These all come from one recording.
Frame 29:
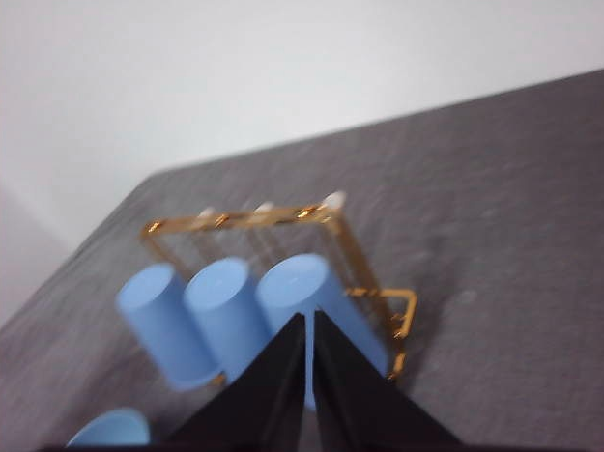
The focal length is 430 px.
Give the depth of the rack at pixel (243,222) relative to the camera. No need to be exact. 364 mm.
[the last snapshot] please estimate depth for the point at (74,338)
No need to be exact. 679 mm.
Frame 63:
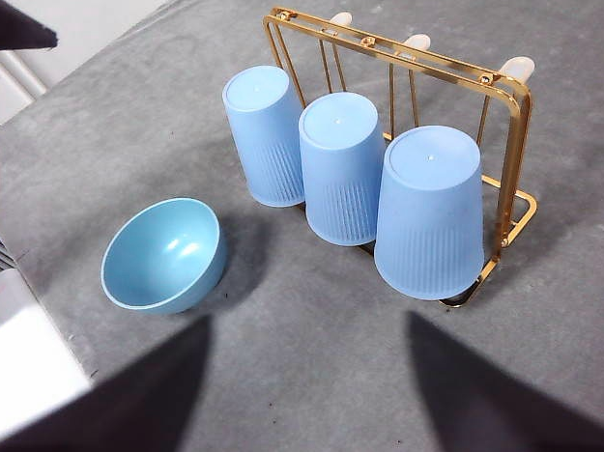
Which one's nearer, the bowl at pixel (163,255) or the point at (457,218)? The point at (457,218).
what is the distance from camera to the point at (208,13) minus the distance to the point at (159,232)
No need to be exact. 312 mm.
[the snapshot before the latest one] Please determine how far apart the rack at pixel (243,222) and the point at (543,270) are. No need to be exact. 275 mm.
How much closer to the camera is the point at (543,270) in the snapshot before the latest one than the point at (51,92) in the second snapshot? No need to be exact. 375 mm.
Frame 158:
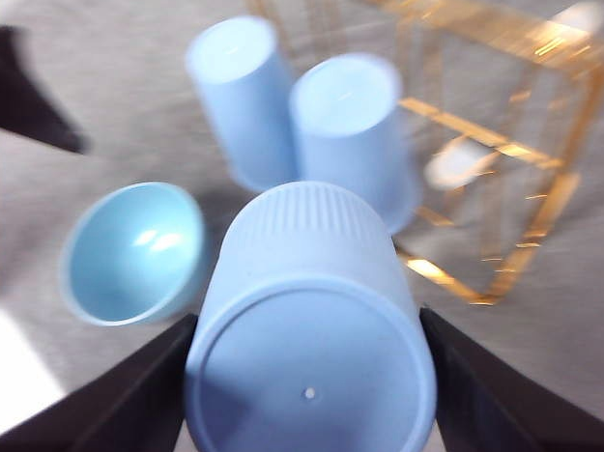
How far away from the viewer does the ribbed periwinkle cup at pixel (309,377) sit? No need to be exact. 93 mm.
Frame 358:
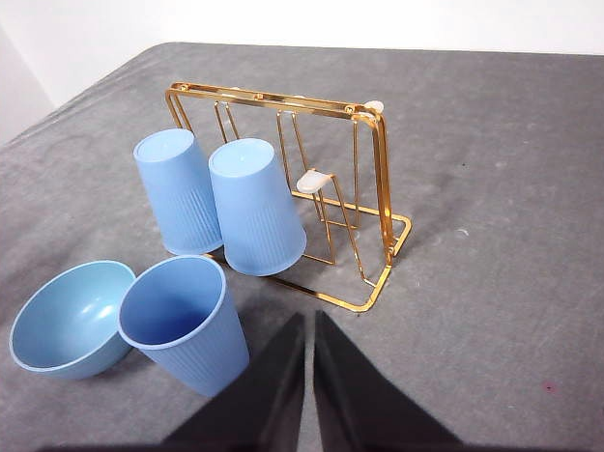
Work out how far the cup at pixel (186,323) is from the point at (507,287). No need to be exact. 284 mm.
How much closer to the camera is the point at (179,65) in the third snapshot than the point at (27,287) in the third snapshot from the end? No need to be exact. 85 mm.
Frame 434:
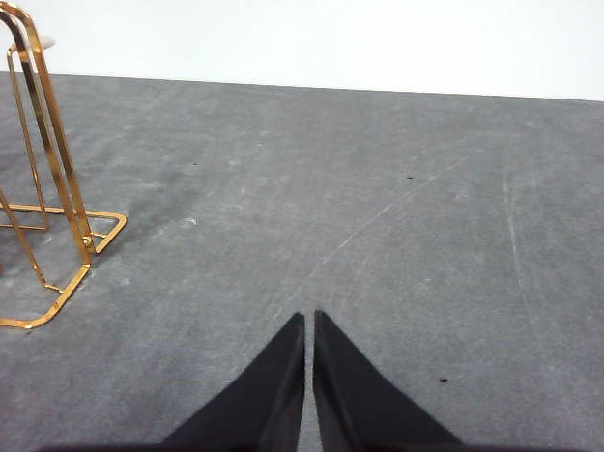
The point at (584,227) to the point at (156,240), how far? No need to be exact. 357 mm.
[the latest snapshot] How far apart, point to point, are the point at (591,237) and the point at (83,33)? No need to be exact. 719 mm.
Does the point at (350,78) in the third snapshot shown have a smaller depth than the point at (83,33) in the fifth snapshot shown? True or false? True.
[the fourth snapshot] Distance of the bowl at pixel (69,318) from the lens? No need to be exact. 443 mm.
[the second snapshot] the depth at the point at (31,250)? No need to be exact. 550 mm.
